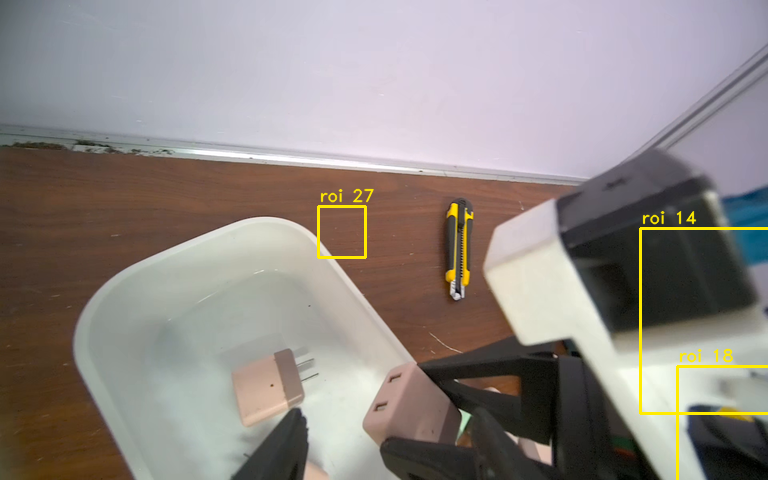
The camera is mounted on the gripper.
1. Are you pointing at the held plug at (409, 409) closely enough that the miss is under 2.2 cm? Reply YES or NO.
NO
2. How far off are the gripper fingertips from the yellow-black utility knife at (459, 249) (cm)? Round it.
30 cm
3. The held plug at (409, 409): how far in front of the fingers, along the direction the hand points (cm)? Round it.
3 cm
